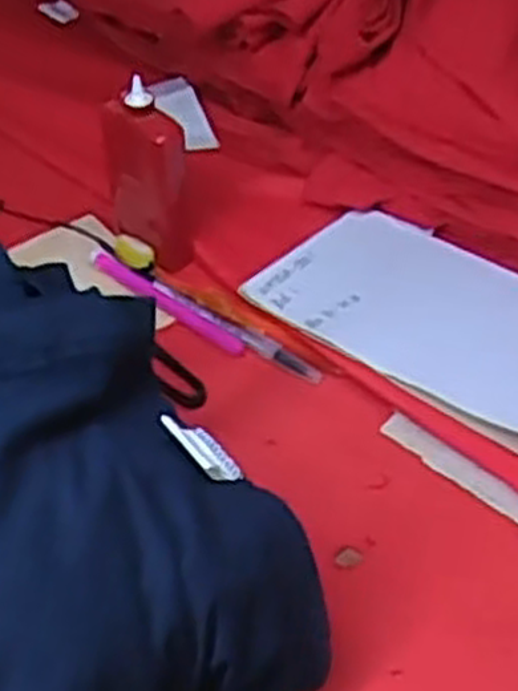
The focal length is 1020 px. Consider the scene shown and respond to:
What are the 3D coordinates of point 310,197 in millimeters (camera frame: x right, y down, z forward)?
(34, -99, 708)

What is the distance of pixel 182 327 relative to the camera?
625 mm

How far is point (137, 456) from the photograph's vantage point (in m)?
0.41

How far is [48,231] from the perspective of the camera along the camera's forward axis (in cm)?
70.0

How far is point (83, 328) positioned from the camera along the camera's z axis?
1.401 ft

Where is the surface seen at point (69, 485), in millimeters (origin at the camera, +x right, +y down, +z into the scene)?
(-71, 52, 376)

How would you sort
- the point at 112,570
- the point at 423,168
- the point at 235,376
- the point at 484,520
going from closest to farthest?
the point at 112,570 → the point at 484,520 → the point at 235,376 → the point at 423,168

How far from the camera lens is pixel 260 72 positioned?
739 mm

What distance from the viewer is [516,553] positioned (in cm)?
50.2

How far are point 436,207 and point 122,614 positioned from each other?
16.00 inches

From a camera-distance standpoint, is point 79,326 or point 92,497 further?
point 79,326

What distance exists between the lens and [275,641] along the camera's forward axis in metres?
0.40

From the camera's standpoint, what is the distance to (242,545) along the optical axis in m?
0.40

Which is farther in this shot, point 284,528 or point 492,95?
point 492,95

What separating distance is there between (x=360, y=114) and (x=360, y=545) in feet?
1.04

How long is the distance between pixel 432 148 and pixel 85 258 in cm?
23.2

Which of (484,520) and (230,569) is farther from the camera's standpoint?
(484,520)

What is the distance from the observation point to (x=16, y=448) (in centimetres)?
37.4

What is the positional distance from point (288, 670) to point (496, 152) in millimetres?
368

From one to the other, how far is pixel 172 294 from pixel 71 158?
0.17 m

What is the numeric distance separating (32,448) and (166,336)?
0.25 metres

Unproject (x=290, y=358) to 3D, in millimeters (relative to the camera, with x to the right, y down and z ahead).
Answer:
(18, 8, 605)

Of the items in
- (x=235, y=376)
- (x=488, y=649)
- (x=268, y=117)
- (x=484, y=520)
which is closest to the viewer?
(x=488, y=649)
